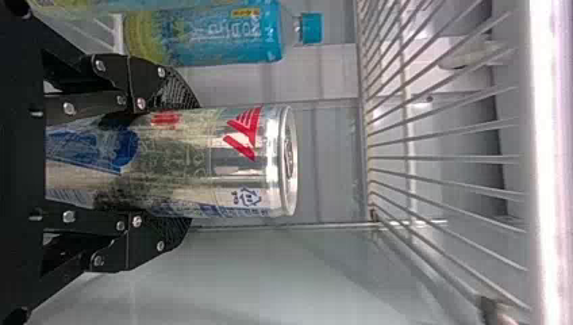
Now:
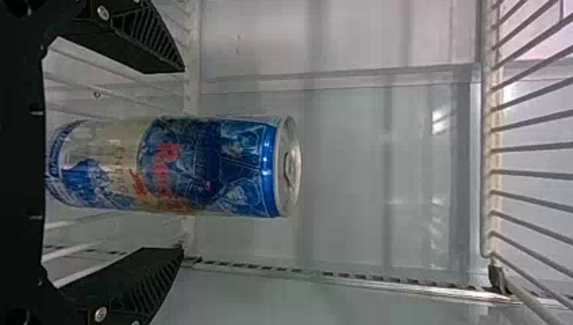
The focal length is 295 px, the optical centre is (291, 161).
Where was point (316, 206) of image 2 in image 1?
hidden
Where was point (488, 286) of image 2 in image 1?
[370, 220]
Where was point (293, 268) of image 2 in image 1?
[261, 224]
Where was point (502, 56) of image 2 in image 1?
[370, 93]
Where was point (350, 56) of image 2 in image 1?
[288, 92]
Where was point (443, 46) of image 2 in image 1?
[341, 87]
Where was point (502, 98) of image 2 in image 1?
[372, 117]
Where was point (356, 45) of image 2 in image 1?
[291, 86]
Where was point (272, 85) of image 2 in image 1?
hidden
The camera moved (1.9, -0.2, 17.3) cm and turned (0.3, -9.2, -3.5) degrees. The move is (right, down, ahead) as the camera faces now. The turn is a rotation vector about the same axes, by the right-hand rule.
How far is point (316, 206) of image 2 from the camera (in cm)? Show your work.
Same point in image 1: hidden, so can't triangulate
Estimated depth ~ 29.0 cm
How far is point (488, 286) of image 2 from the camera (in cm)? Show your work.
Same point in image 1: (370, 220)
Lens distortion: small
Corrected for the turn = (370, 220) rotated by (-0.3, 9.2, 3.5) degrees = (419, 232)
Shift in x = 419 - 488 = -69 px
Pixels from centre = 419 - 291 = 128 px
Depth = (focal length * move right - pixels from centre * move ahead) / shift = (295 * 1.9 - 128 * 17.3) / (-69) = (560.5 - 2214.4) / (-69) = -1653.9 / (-69) = 24.0 cm
